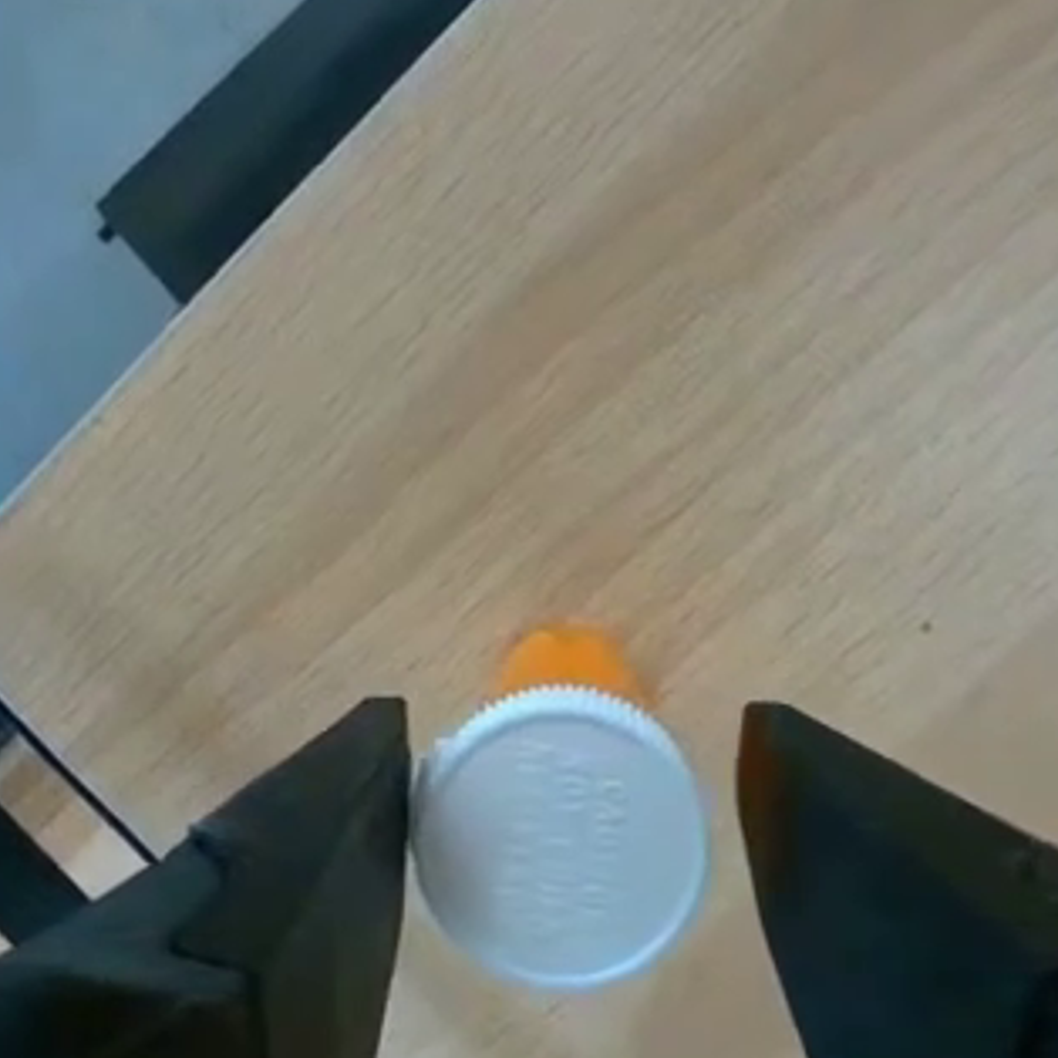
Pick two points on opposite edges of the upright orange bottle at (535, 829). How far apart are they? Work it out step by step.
Physical size ≈ 2.5 cm
Edge pixels: (422, 898), (676, 745)
Size in the image = √((676 − 422)² + (898 − 745)²) = 297 px
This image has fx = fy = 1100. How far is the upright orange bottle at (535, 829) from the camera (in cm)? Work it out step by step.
Distance = focal length × physical size / size in the image = 1100 × 2.5 / 297 = 9.3 cm
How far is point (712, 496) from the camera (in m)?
0.148
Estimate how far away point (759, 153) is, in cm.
14.7
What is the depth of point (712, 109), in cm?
14.7
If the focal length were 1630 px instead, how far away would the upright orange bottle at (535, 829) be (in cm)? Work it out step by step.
Distance = focal length × physical size / size in the image = 1630 × 2.5 / 297 = 13.7 cm
